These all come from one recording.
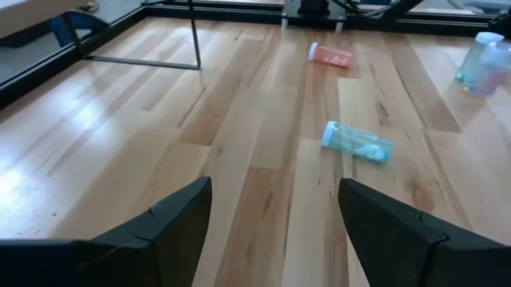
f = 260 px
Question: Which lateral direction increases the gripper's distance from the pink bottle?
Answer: left

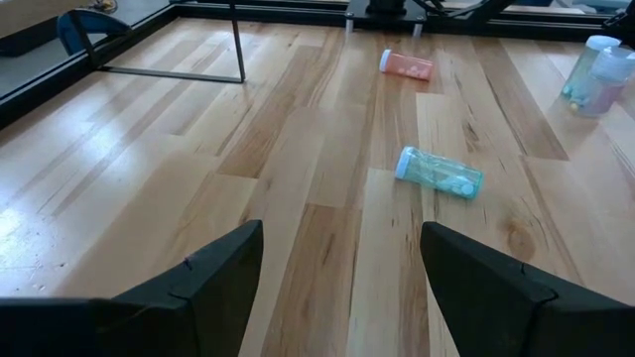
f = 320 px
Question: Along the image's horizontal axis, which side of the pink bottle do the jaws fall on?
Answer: left

